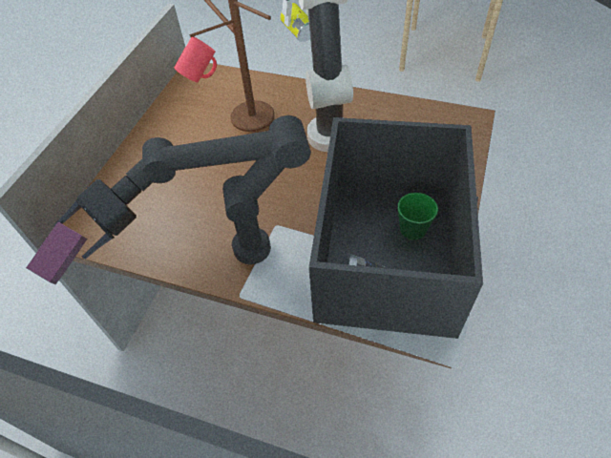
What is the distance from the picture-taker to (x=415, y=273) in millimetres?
869

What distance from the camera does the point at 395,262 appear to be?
1139 mm

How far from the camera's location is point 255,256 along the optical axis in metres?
1.13

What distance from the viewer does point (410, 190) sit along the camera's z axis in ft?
4.13

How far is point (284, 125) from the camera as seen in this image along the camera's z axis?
0.92 meters

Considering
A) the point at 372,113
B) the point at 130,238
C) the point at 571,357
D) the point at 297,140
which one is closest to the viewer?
the point at 297,140

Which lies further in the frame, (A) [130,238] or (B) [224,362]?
(B) [224,362]

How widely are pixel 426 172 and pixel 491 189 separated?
97.7 centimetres

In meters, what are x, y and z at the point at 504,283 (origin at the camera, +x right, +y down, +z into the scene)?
(0.712, 0.196, 1.789)

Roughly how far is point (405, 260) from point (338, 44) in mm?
533

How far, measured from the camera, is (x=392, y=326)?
1.02m

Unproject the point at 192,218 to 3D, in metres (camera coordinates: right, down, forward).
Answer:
(-0.283, -0.027, 1.253)

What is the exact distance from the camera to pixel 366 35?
2.76m

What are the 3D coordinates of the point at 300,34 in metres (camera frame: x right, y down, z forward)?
(-0.017, -0.616, 1.588)

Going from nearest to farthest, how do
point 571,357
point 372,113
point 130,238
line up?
point 130,238
point 372,113
point 571,357

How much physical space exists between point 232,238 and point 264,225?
3.33 inches

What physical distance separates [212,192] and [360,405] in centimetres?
80.7

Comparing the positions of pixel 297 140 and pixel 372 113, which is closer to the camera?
pixel 297 140

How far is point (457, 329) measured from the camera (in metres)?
0.99

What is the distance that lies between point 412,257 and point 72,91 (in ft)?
7.19

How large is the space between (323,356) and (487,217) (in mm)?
867

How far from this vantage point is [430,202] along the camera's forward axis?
1149 millimetres
